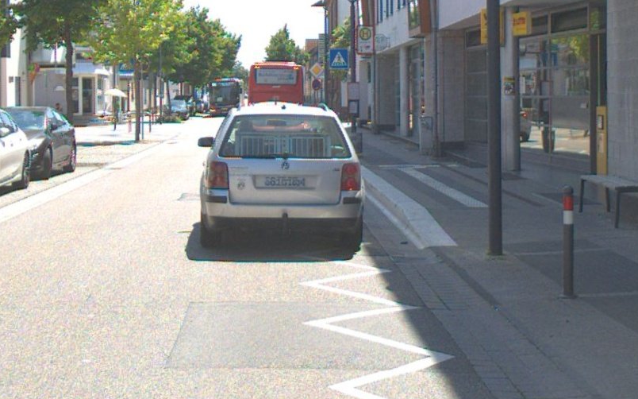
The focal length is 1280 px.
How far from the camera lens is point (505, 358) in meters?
8.03

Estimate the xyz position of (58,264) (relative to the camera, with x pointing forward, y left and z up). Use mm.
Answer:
(12247, 2486, -583)

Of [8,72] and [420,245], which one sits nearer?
[420,245]

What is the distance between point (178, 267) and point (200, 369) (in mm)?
4473

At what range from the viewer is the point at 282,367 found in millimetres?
7602

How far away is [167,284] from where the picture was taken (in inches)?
421

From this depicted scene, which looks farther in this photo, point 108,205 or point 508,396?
point 108,205

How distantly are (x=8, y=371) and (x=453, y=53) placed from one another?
26.9 m

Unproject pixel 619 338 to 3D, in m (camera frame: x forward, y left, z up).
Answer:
(8.54, -1.97, -0.86)

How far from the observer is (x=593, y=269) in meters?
11.6

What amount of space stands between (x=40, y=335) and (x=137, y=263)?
11.8 ft

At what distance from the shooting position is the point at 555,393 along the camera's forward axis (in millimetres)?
7118

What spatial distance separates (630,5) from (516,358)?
8.80 meters

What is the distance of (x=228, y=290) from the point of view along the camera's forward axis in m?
10.5

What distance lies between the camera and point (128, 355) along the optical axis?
786 centimetres

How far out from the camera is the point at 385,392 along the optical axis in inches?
278

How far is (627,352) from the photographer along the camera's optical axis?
801 centimetres

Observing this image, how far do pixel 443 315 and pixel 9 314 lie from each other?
10.5 feet

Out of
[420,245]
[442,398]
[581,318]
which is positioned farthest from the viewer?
[420,245]

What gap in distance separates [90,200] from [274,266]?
30.2 feet

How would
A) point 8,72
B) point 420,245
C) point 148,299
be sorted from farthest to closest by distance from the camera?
1. point 8,72
2. point 420,245
3. point 148,299

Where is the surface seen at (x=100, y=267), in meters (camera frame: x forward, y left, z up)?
(11.93, 2.03, -0.60)

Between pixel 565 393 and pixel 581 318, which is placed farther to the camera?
pixel 581 318
